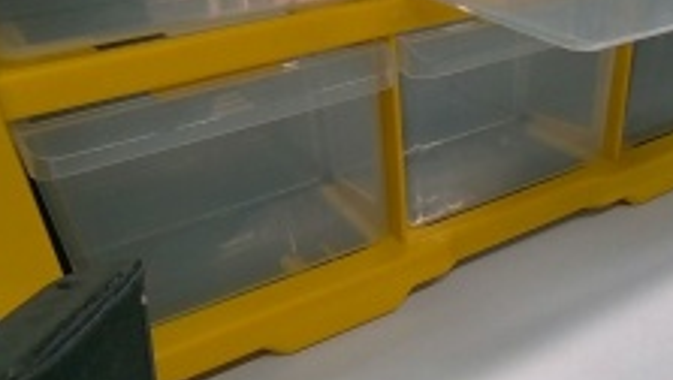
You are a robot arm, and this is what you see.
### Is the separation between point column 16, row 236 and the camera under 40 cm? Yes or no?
yes

